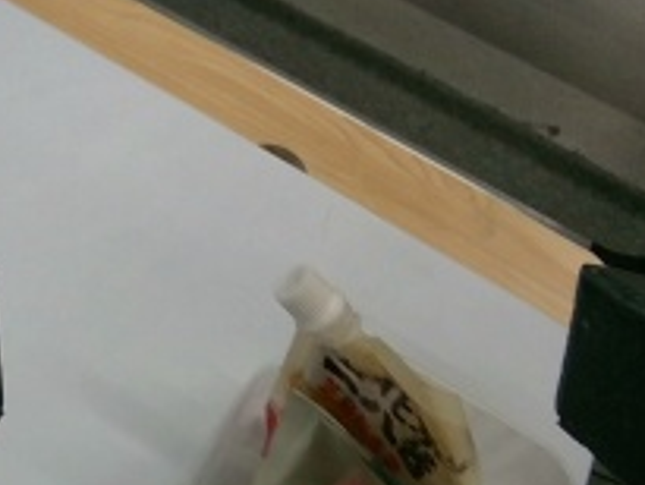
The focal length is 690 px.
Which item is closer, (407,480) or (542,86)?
(407,480)

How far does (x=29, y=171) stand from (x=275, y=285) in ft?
0.555

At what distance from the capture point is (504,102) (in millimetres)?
1537

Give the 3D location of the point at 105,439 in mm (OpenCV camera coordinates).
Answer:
(-111, 101, 336)

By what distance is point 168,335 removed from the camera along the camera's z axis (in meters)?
0.376

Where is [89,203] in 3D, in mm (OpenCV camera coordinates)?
(-144, -24, 408)

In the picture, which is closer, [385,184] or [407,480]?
[407,480]

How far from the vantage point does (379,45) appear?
1526mm

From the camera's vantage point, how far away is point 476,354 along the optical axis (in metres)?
0.431

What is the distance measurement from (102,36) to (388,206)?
10.04 inches

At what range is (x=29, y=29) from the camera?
0.472 metres

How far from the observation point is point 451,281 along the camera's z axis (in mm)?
456

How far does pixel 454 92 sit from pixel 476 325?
3.760 ft

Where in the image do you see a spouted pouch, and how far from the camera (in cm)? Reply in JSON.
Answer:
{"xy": [372, 398], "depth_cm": 27.3}

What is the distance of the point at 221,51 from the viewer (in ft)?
1.779

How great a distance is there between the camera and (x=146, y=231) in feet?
1.342

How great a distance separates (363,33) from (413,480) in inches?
54.51
